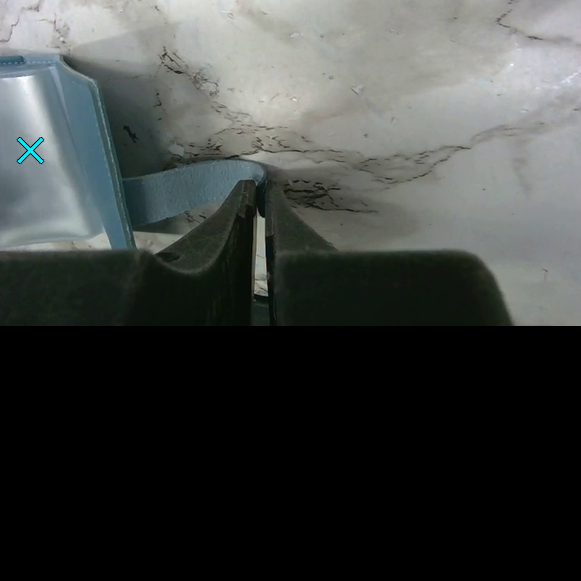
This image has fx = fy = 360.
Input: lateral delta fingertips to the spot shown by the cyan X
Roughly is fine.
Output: Centering the tool tip on the spot shown by the cyan X calls for a sideways translation of 5 inches to the left.
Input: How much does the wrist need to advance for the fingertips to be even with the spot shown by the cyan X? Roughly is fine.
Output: Looking down the gripper's axis, the fingertips are behind the spot shown by the cyan X by 1 inch.
